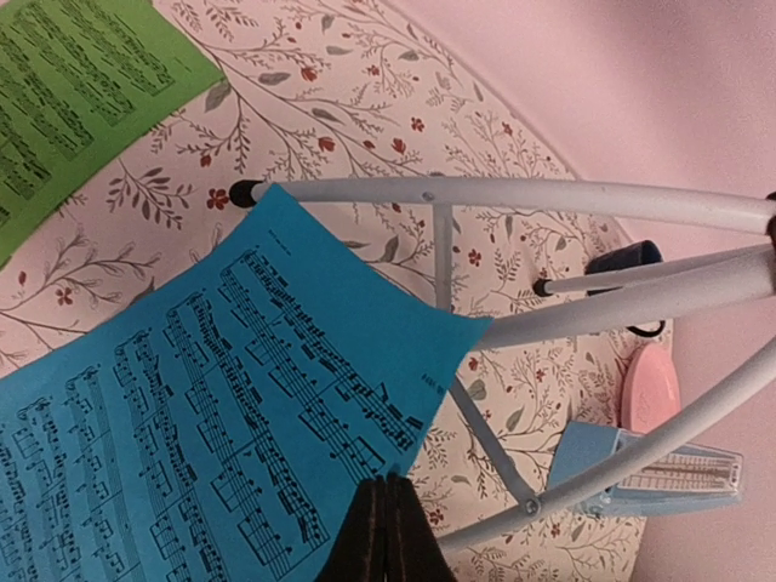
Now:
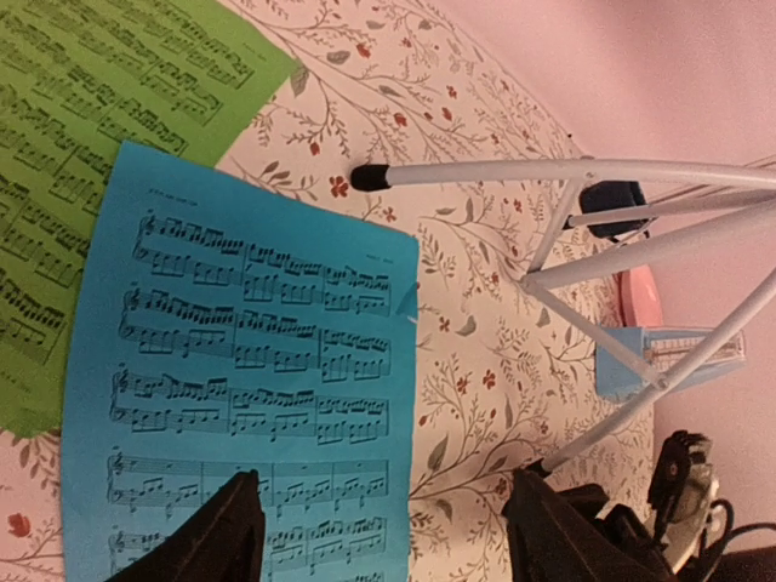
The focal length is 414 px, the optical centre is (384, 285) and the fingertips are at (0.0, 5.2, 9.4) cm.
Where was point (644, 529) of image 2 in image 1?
out of view
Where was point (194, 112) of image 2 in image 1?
[108, 114]
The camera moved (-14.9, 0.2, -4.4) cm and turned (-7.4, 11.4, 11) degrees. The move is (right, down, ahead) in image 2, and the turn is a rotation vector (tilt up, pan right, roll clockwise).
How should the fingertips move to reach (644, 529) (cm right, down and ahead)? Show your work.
In image 1: out of view, so can't triangulate
Estimated depth ≈ 21.5 cm
Right of the camera ≈ 18.2 cm
Down from the camera ≈ 17.0 cm
From the fingertips = (right, down, depth) - fingertips = (18.2, 17.0, 21.5) - (0.0, 5.2, 9.4) = (18.2, 11.8, 12.1) cm
Is that point where the fingertips would close? no
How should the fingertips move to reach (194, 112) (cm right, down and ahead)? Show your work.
In image 1: (108, 114)
Lens distortion: too large to triangulate
Estimated depth ≈ 21.7 cm
Right of the camera ≈ -11.4 cm
Down from the camera ≈ -10.5 cm
From the fingertips = (right, down, depth) - fingertips = (-11.4, -10.5, 21.7) - (0.0, 5.2, 9.4) = (-11.4, -15.7, 12.3) cm
Is that point where the fingertips would close? no
